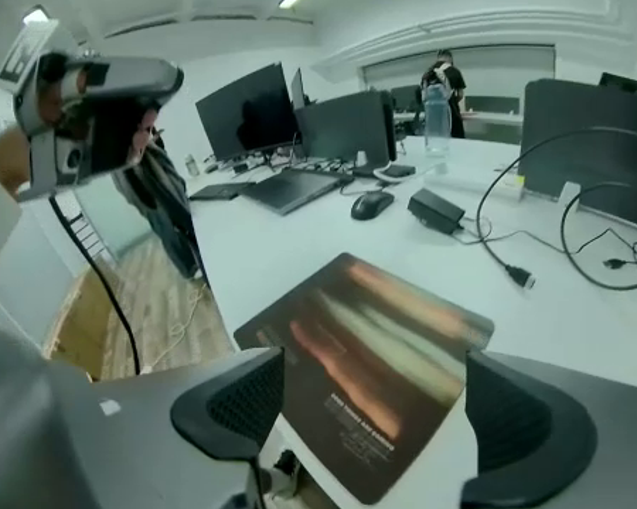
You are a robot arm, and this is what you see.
Prompt: Straight-line distance, the spot at [280, 286] to the spot at [244, 201]?
(1) 83.7cm (2) 49.7cm
Response: 2

Prompt: the spot at [389, 197] or the spot at [244, 201] nearer to camera
(1) the spot at [244, 201] (2) the spot at [389, 197]
Response: 2

Prompt: Say the depth of the spot at [280, 286].
(1) 31.7cm (2) 53.8cm (3) 18.7cm
Response: 1

